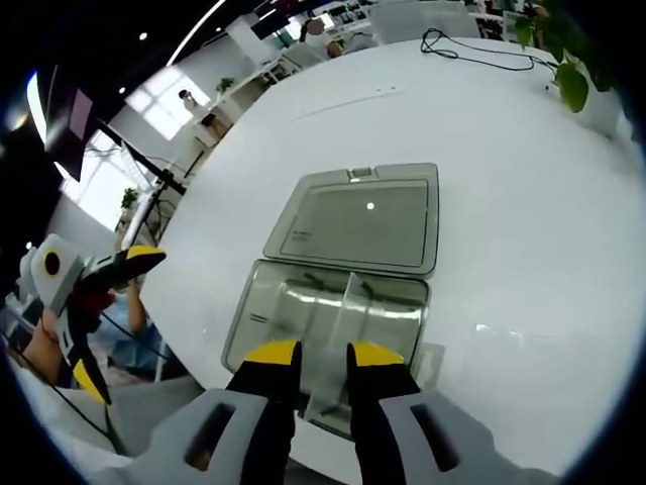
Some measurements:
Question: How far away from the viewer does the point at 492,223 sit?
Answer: Roughly 15.1 cm from the viewpoint.

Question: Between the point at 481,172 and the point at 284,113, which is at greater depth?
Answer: I think the point at 284,113.

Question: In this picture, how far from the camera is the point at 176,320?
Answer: It's about 32.2 cm away.

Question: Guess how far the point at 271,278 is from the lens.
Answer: Its depth is about 21.4 cm.

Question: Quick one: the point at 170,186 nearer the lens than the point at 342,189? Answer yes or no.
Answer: No

